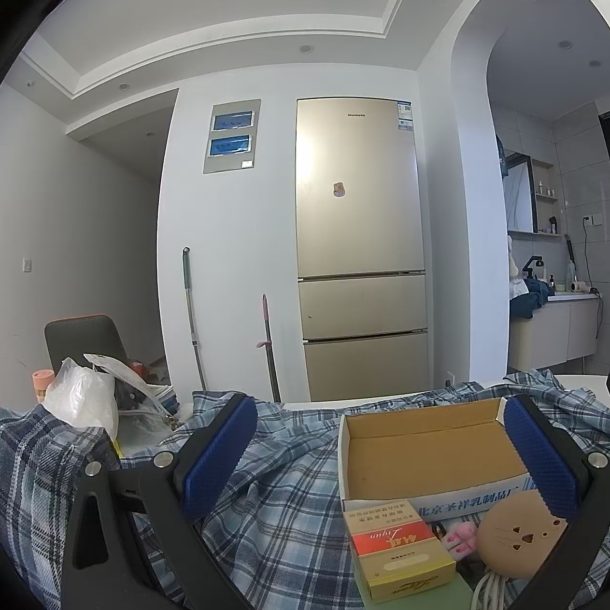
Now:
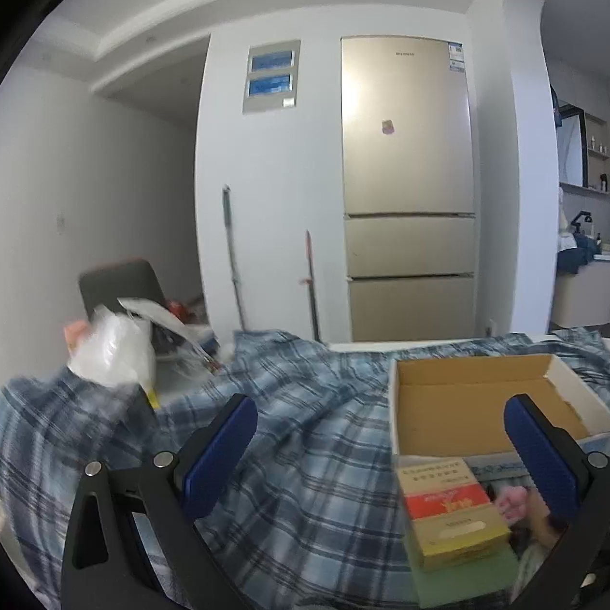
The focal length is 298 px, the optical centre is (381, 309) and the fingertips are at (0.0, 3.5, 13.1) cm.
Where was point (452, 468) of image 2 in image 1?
[397, 509]
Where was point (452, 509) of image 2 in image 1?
[396, 544]
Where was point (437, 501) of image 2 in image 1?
[382, 538]
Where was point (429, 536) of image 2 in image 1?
[374, 569]
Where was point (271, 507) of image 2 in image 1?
[230, 551]
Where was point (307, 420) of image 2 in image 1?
[263, 474]
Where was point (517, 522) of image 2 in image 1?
[468, 555]
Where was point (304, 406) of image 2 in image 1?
[259, 460]
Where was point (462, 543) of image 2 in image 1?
[407, 573]
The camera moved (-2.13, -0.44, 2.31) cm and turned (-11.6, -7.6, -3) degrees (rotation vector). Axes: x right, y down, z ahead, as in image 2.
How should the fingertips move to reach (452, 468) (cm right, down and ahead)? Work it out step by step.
In image 1: (397, 509)
Lens distortion: too large to triangulate
Estimated depth: about 20.2 cm
Right of the camera: about 5.5 cm
Down from the camera: about 12.3 cm
Offset = (right, down, depth) - fingertips = (5.5, 12.3, 20.2) - (0.0, 3.5, 13.1) = (5.5, 8.8, 7.1) cm
Would the fingertips close on that exact spot? no
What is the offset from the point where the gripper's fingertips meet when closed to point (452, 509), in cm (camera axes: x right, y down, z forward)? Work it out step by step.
In image 1: (396, 544)
Lens distortion: too large to triangulate
Estimated depth: about 15.8 cm
Right of the camera: about 4.6 cm
Down from the camera: about 13.1 cm
Offset = (right, down, depth) - fingertips = (4.6, 13.1, 15.8) - (0.0, 3.5, 13.1) = (4.6, 9.6, 2.7) cm
Would the fingertips close on that exact spot? no
